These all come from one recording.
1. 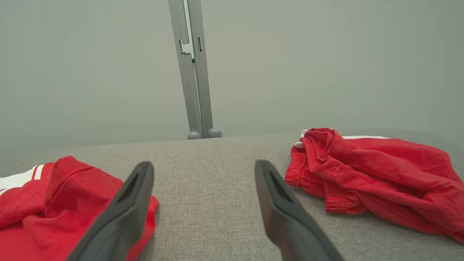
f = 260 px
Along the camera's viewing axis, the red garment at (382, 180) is 10 inches out.
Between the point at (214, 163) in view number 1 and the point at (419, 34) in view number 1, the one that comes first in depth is the point at (214, 163) in view number 1.
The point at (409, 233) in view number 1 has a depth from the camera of 10 inches.
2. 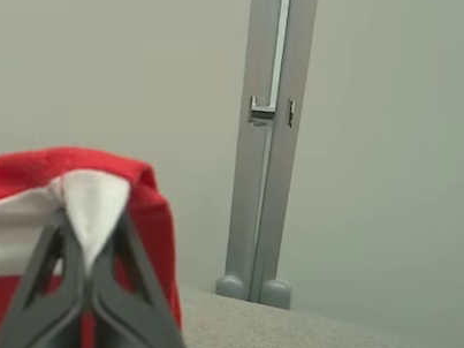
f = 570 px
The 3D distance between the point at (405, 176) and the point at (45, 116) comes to 17 inches.
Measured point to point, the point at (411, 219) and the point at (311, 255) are 4 inches apart.
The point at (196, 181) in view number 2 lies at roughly 29 inches from the camera.
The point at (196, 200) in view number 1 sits 11 inches from the camera.
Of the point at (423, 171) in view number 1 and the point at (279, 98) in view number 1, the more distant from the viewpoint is the point at (279, 98) in view number 1.
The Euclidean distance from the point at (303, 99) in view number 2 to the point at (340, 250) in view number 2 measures 7 inches.
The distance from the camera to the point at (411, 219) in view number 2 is 27 inches.
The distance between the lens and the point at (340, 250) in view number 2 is 27 inches.
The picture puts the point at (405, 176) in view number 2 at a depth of 26 inches.
